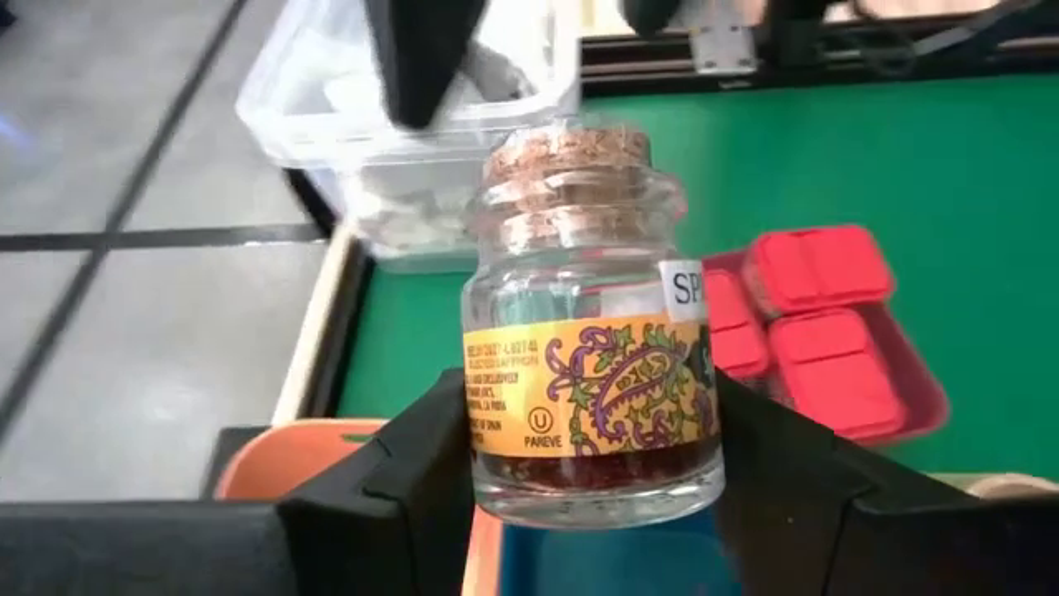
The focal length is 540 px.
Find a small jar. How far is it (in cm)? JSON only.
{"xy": [586, 338], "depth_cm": 7.5}
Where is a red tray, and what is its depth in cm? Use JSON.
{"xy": [917, 388], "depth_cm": 27.9}
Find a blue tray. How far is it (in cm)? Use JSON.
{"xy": [652, 560], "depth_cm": 31.7}
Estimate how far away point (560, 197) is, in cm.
8.4
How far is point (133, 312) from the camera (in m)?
1.486
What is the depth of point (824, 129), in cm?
48.3
